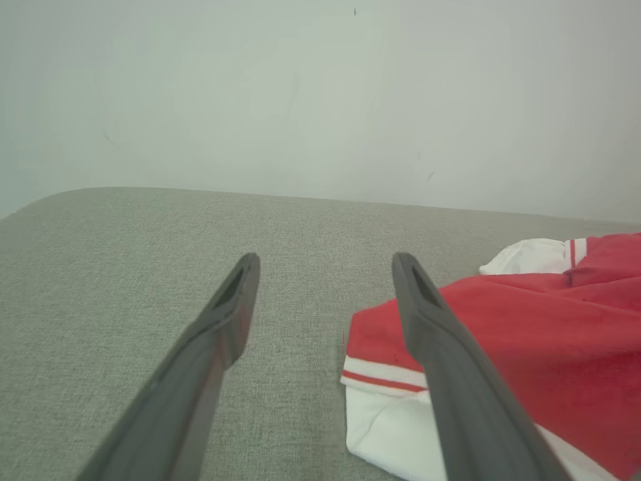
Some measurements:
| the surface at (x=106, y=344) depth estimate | 21 cm |
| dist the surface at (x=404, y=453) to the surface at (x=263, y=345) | 11 cm |
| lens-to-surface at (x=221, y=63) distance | 53 cm |
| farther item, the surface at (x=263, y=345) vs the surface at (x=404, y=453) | the surface at (x=263, y=345) |
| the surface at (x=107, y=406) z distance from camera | 18 cm |
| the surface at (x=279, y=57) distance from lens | 53 cm |
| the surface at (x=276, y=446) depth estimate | 17 cm |
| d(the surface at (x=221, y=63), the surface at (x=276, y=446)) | 55 cm |
